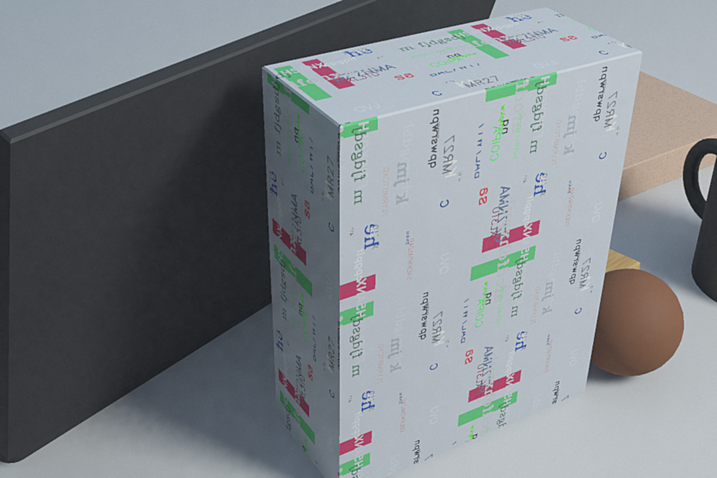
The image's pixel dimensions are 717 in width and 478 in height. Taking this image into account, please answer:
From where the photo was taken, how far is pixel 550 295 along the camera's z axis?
0.47 m

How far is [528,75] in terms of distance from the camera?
1.327 feet

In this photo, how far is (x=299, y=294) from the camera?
1.445ft

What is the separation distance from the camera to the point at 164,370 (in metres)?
0.54

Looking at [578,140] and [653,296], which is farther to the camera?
[653,296]

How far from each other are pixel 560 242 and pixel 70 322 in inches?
8.71

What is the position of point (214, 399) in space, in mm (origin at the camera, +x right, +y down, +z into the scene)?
(-74, 83, 521)

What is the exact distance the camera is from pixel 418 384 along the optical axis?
455mm

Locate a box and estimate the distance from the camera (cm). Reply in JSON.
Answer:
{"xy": [440, 231], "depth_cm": 41.6}

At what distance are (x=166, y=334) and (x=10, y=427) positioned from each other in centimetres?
9.2

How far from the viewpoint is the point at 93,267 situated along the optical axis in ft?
1.40

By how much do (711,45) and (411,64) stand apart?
628 mm

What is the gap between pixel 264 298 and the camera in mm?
580

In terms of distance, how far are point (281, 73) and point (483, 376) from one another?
0.576 ft

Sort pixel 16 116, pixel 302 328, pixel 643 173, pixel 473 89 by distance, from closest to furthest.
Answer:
pixel 473 89
pixel 302 328
pixel 643 173
pixel 16 116

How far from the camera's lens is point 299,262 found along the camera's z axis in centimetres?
43.0

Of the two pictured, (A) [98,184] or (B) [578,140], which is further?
(B) [578,140]

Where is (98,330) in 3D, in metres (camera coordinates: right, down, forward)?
(-0.119, 0.042, 0.462)
